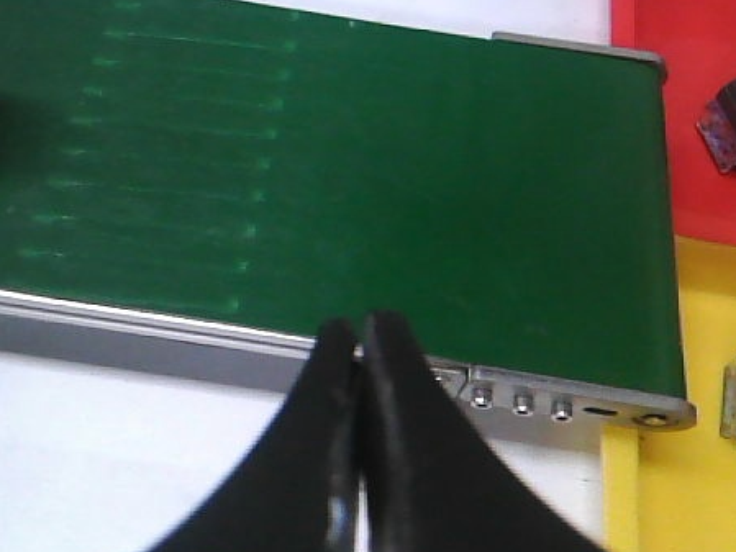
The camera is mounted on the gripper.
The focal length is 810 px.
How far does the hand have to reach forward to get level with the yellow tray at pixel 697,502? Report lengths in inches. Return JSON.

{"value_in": 6.4}

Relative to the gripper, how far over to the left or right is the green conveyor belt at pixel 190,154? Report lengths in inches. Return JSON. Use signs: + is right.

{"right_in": -2.8}

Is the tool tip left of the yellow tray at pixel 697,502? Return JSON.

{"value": true}

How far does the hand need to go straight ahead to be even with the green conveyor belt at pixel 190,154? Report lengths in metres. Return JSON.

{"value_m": 0.197}

